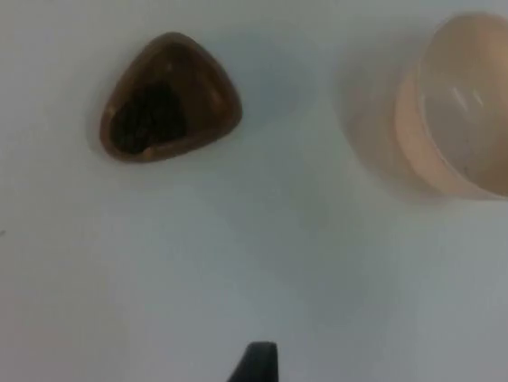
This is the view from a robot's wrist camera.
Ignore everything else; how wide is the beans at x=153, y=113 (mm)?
~49 mm
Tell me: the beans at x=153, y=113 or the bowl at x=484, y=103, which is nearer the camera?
the beans
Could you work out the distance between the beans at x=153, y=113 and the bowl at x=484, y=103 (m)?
~0.284 m
